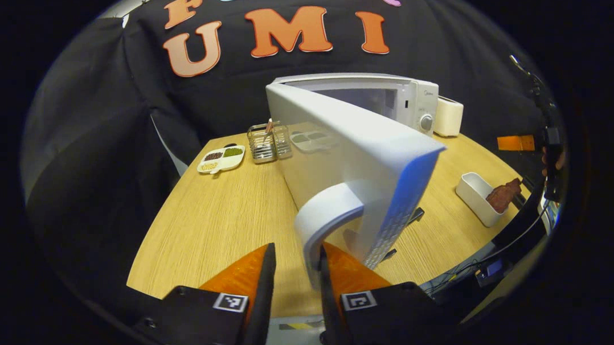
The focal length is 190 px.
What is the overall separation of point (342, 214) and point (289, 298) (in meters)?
0.210

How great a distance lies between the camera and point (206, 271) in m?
0.236

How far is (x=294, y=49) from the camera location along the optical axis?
62.7 cm

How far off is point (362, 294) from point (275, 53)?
0.880 m

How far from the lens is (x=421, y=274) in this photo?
0.198 meters

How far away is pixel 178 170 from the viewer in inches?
37.18

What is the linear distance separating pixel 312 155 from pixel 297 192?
15.6 centimetres

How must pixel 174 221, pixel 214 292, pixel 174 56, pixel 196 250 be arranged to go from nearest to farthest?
pixel 214 292 → pixel 196 250 → pixel 174 221 → pixel 174 56

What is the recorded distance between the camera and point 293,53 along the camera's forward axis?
637 millimetres

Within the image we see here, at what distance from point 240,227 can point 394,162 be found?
335 millimetres

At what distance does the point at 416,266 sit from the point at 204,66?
105.5cm

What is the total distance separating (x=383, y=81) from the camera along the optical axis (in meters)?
0.344

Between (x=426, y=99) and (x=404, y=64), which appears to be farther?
(x=404, y=64)

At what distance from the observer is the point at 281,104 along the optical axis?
9.47 inches

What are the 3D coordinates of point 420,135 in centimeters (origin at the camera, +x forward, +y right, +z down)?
(8.6, 6.4, -2.3)

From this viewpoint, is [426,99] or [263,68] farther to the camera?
[263,68]

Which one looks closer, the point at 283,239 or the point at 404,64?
the point at 283,239

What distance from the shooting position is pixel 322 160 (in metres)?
0.150

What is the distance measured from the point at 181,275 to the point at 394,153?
370mm

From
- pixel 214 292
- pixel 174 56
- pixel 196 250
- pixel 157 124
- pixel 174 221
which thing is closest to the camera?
pixel 214 292

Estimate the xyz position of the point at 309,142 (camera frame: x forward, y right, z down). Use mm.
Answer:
(168, 3, -32)

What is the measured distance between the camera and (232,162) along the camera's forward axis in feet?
1.789

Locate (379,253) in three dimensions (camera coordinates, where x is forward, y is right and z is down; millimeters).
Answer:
(121, 58, 71)
